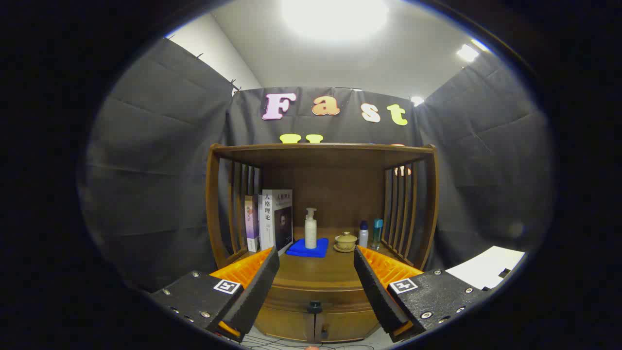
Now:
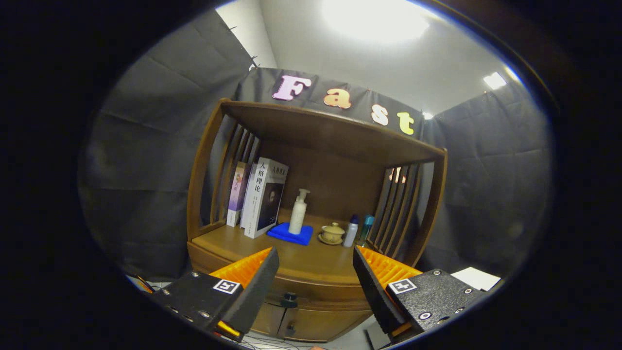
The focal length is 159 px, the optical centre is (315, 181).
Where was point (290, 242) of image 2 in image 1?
[309, 257]
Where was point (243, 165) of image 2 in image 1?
[250, 198]
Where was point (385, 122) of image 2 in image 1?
[377, 119]
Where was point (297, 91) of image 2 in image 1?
[285, 108]
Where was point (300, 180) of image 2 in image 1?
[307, 197]
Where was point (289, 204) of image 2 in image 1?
[301, 222]
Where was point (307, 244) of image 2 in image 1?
[324, 255]
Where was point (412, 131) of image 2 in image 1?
[405, 121]
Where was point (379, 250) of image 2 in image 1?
[392, 248]
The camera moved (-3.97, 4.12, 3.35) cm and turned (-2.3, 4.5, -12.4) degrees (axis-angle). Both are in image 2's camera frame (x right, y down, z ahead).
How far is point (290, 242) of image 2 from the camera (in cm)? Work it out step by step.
Same point in image 1: (309, 257)
Lens distortion: too large to triangulate
Estimated depth ≈ 45.3 cm
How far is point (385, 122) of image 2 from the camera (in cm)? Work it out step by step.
Same point in image 1: (377, 119)
Lens distortion: too large to triangulate
Estimated depth ≈ 120.4 cm
